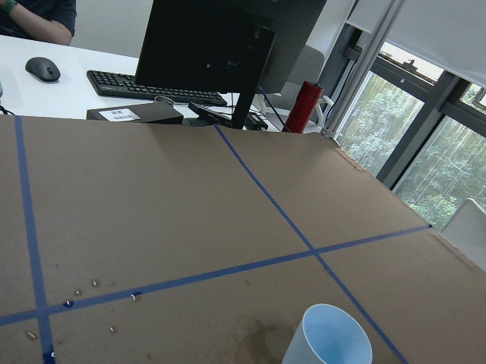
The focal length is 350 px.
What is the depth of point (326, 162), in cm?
90.1
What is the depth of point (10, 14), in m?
1.250
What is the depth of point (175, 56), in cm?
81.0
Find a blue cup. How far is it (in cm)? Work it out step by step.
Location: (329, 337)
Edge pixels: (295, 334), (365, 334)
Apparent span = 365 - 295 = 70 px
Actual span ≈ 7.6 cm
Distance = focal length × actual span / apparent span = 350 × 7.6 / 70 = 38.0 cm
